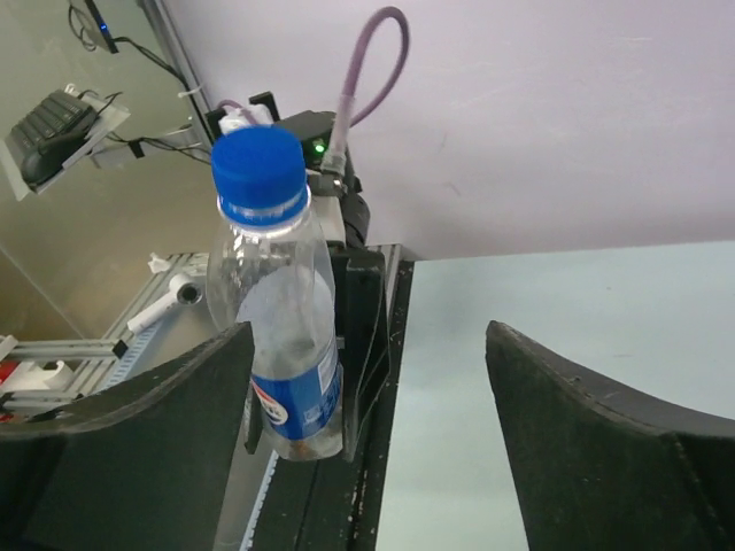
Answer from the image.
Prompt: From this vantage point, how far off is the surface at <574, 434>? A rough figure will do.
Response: 8 cm.

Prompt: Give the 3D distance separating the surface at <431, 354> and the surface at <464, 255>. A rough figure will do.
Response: 30 cm.

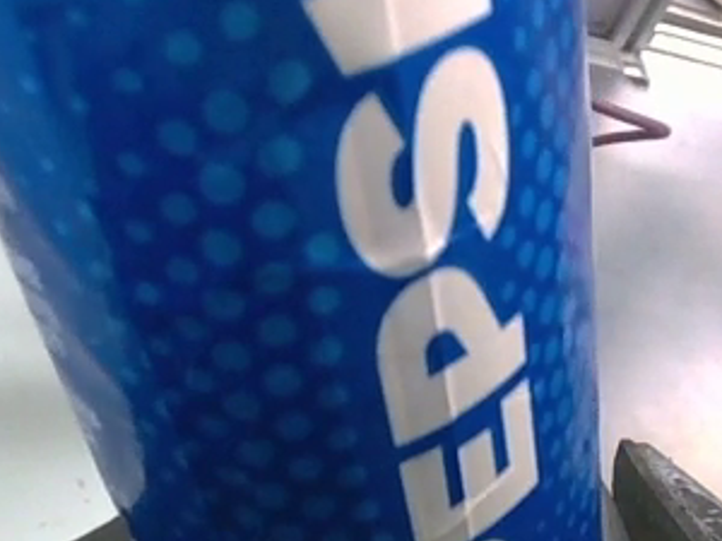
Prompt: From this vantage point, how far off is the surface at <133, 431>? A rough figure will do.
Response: 7 cm.

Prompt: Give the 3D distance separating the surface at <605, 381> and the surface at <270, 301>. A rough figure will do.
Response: 51 cm.

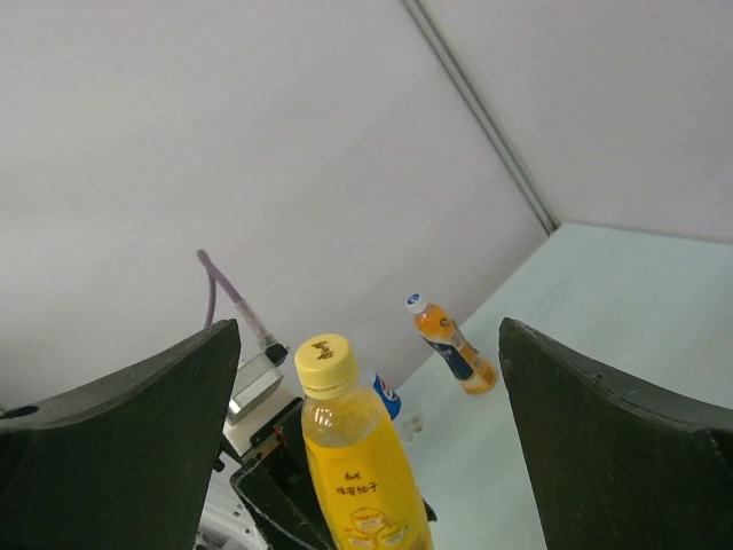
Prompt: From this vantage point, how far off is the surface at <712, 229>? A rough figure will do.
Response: 69 cm.

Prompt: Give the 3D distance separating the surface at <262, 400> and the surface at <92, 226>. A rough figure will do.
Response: 61 cm.

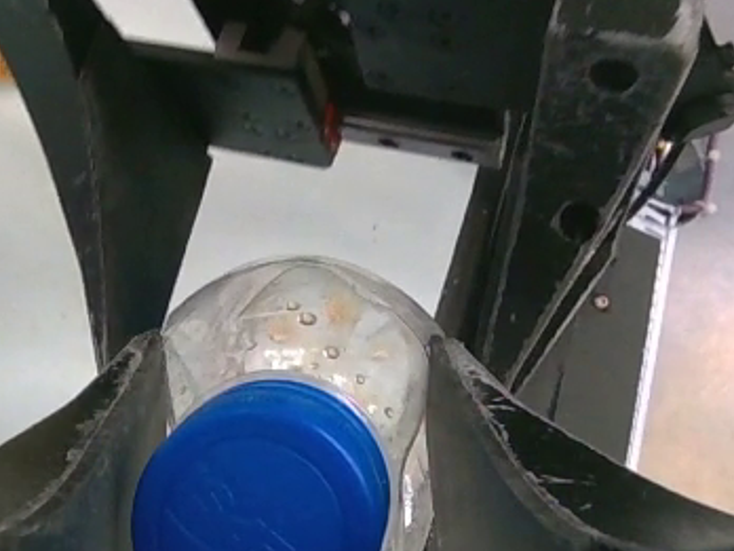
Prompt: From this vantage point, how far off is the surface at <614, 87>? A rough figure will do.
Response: 14 cm.

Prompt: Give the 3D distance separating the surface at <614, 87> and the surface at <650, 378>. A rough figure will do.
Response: 47 cm.

